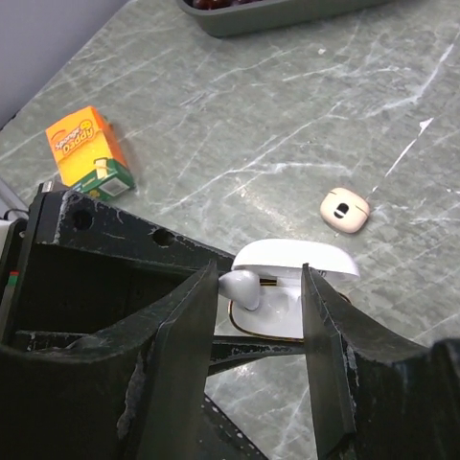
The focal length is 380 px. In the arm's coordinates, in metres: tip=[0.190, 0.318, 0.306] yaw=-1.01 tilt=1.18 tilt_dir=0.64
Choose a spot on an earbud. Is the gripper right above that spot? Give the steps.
Earbud: at (240, 285)
Where the gripper would land: (262, 278)
Gap right in the picture ≈ -0.008 m
Gap up in the picture ≈ -0.003 m
Picture right, in the arm's axes = (cos(yaw), sin(yaw)) = (cos(-1.01), sin(-1.01)) = (0.532, -0.847)
Picture up, in the arm's axes = (-sin(yaw), cos(yaw)) = (0.847, 0.532)
Move = gap right × picture right + gap up × picture up = -0.008 × (0.532, -0.847) + (-0.003) × (0.847, 0.532) = (-0.007, 0.005) m
New position = tip + move = (0.190, 0.318) + (-0.007, 0.005) = (0.183, 0.323) m
Distance to move = √((-0.007)² + 0.005²) = 0.009 m
Lined up (within 0.02 m)? 0.009 < 0.02, so yes
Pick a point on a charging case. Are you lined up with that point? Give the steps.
Charging case: at (276, 259)
Where the gripper would land: (262, 278)
Gap right in the picture ≈ 0.007 m
Gap up in the picture ≈ 0.006 m
Picture right, in the arm's axes = (cos(yaw), sin(yaw)) = (cos(-1.01), sin(-1.01)) = (0.532, -0.847)
Picture up, in the arm's axes = (-sin(yaw), cos(yaw)) = (0.847, 0.532)
Move = gap right × picture right + gap up × picture up = 0.007 × (0.532, -0.847) + 0.006 × (0.847, 0.532) = (0.009, -0.003) m
New position = tip + move = (0.190, 0.318) + (0.009, -0.003) = (0.199, 0.315) m
Distance to move = √(0.009² + (-0.003)²) = 0.009 m
Lined up (within 0.02 m)? 0.009 < 0.02, so yes
